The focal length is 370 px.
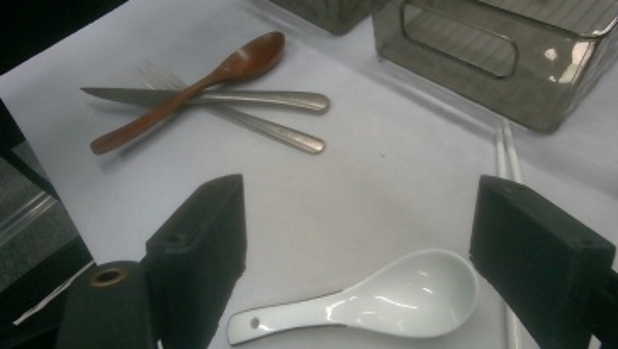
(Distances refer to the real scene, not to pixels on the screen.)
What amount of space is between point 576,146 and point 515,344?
0.129m

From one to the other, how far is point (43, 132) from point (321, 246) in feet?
0.964

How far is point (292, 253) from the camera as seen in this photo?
0.227 metres

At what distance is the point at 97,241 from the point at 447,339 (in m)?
0.238

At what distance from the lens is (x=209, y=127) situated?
0.304 metres

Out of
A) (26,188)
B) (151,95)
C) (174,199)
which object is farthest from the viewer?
(26,188)

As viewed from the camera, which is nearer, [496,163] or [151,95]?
[496,163]

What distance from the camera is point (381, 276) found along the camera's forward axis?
0.642 feet

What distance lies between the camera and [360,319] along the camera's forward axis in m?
0.187

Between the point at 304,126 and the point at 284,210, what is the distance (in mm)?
72

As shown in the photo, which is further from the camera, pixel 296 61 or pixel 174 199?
pixel 296 61

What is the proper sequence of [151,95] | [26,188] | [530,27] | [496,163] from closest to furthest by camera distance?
[530,27] → [496,163] → [151,95] → [26,188]

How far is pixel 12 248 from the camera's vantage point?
1201 mm

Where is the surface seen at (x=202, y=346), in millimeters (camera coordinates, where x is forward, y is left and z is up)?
(73, 21, -34)

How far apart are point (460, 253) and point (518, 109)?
10.1cm

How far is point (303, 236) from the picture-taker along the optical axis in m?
0.232

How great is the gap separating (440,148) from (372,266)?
0.306 ft

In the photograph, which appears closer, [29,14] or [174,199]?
[174,199]

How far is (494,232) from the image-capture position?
0.285 ft

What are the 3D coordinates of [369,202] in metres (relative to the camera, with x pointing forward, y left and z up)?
(0.234, -0.039, -0.018)

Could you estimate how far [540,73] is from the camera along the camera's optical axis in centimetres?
19.8

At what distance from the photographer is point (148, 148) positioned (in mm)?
307

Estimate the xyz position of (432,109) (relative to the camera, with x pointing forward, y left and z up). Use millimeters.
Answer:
(262, -89, 47)
